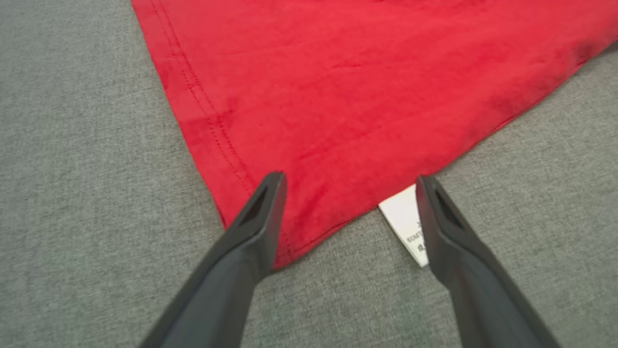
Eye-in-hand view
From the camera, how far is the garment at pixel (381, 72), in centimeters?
17.3
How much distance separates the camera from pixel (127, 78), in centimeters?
18.5
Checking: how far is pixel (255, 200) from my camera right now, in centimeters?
9.3
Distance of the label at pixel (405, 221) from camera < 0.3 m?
yes
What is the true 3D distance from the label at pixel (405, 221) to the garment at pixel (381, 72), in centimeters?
8.6
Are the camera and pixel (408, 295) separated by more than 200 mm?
no
